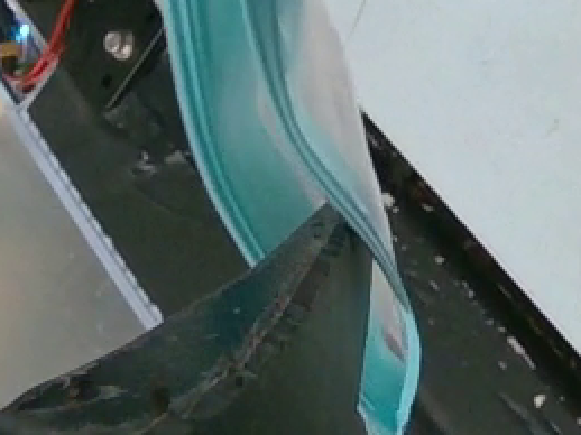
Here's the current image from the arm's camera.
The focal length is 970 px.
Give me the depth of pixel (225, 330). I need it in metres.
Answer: roughly 0.095 metres
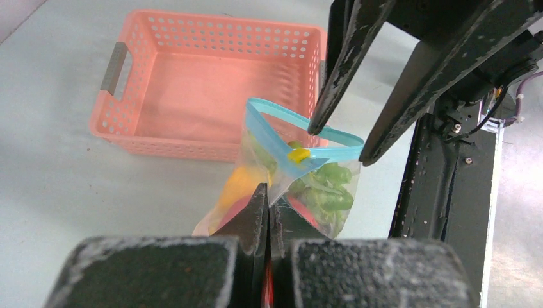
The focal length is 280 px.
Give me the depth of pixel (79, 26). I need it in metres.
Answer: roughly 0.493 metres
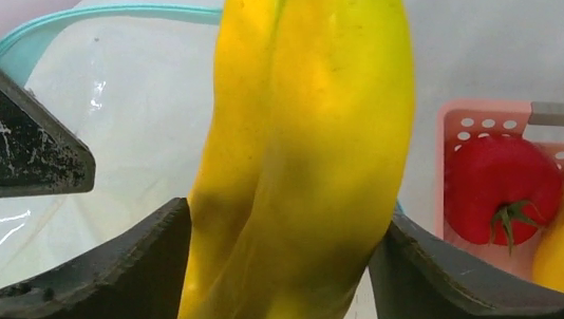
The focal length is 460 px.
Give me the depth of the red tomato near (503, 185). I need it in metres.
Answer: roughly 0.307 metres
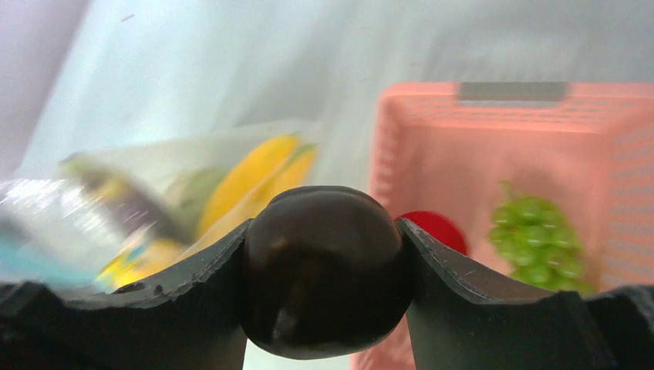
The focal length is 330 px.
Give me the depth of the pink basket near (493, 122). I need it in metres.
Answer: roughly 0.329 metres
